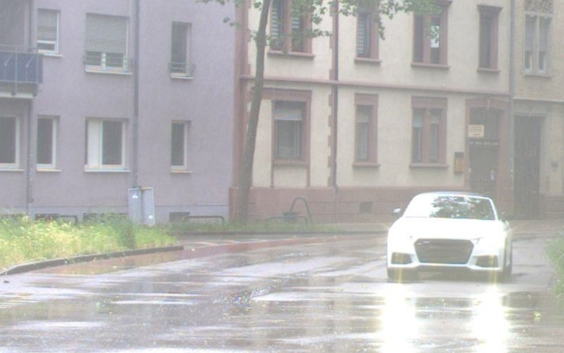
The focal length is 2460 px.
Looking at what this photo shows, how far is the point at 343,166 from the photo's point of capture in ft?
252

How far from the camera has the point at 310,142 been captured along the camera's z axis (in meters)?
76.6

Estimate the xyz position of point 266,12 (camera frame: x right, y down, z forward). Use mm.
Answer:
(-453, -4839, 73287)

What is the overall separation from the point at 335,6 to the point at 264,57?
33.4 feet

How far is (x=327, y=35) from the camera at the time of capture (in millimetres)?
76039

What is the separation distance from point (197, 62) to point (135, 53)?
2639mm

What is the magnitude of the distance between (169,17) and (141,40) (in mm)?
1391

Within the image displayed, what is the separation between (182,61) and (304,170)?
6.70 metres

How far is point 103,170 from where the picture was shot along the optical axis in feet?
221

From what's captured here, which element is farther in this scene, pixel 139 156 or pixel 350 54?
pixel 350 54

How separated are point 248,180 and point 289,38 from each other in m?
6.89

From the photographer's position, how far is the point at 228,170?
2835 inches

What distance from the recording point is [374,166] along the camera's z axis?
78402 mm

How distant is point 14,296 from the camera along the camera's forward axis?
30.5 metres

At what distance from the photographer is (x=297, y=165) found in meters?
74.6

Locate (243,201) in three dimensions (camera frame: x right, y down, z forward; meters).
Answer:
(-1.12, 0.72, 72.57)

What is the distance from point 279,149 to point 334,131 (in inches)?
117

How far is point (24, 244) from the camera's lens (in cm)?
3705

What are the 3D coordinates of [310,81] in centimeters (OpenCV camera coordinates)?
(87, -288, 7524)
